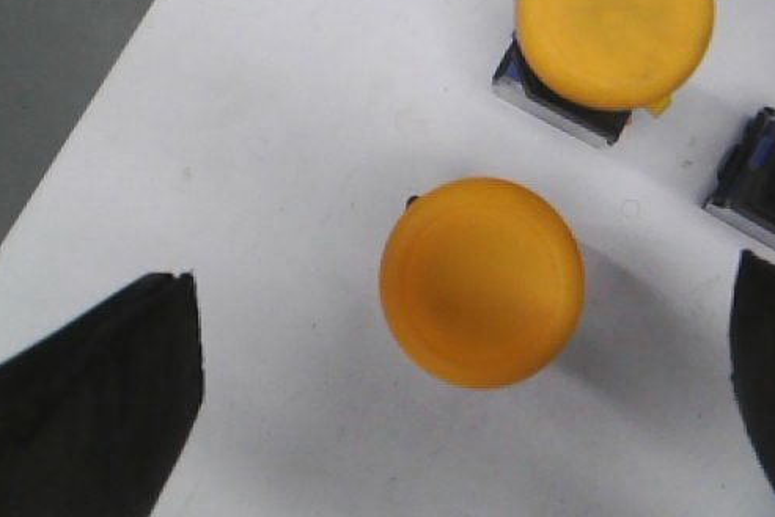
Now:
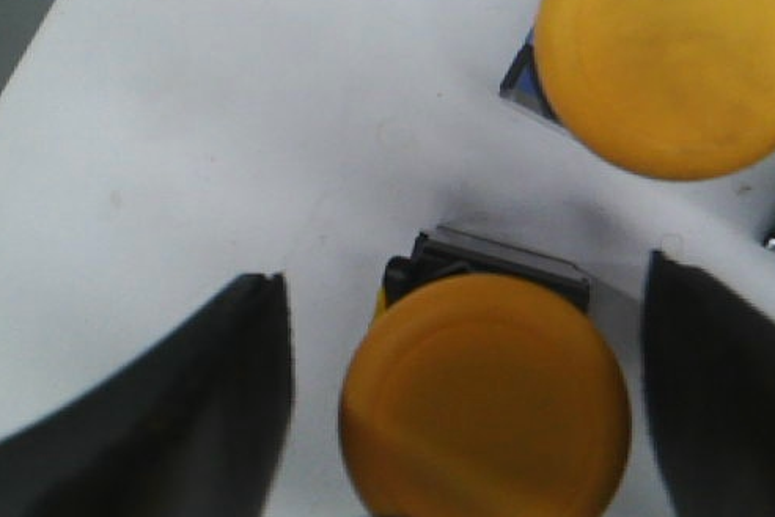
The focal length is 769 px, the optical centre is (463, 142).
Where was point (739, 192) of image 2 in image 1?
[683, 165]
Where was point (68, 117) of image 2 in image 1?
[151, 108]
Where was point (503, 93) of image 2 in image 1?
[495, 82]
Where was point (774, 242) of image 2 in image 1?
[710, 204]
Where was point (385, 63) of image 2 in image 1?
[402, 65]
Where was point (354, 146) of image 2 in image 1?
[377, 131]
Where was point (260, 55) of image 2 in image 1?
[304, 60]
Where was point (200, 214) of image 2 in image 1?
[254, 185]
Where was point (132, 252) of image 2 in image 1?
[199, 215]
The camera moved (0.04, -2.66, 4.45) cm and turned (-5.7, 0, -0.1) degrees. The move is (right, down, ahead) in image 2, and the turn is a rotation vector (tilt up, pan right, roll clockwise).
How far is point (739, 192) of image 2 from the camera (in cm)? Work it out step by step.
Same point in image 1: (683, 165)
Lens distortion: small
With the camera's turn undone = (683, 165) rotated by (5.7, 0, 0.1) degrees = (683, 89)
Shift in y = 89 − 192 = -103 px
Pixels from centre = 89 − 142 = -53 px
Depth = (focal length × move down − pixels from centre × move ahead) ÷ shift = (769 × (-2.66) − (-53) × 4.45) ÷ (-103) = (-2045.54 − (-235.85)) ÷ (-103) = -1809.69 ÷ (-103) = 17.6 cm
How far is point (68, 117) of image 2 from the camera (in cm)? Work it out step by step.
Same point in image 1: (151, 108)
Lens distortion: small
With the camera's turn undone = (151, 108) rotated by (5.7, 0, 0.1) degrees = (148, 30)
Shift in y = 30 − 117 = -87 px
Pixels from centre = 30 − 142 = -112 px
Depth = (focal length × move down − pixels from centre × move ahead) ÷ shift = (769 × (-2.66) − (-112) × 4.45) ÷ (-87) = (-2045.54 − (-498.4)) ÷ (-87) = -1547.14 ÷ (-87) = 17.8 cm
